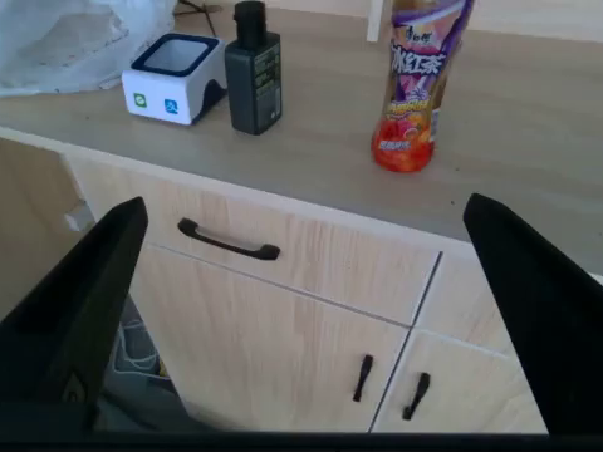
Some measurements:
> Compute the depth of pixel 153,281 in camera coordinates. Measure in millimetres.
681 mm
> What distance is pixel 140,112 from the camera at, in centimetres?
51.6 cm
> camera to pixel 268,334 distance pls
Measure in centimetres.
66.1 cm
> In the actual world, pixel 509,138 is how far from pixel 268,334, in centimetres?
43.6 cm
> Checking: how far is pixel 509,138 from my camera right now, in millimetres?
496 mm
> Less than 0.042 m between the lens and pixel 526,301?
nope
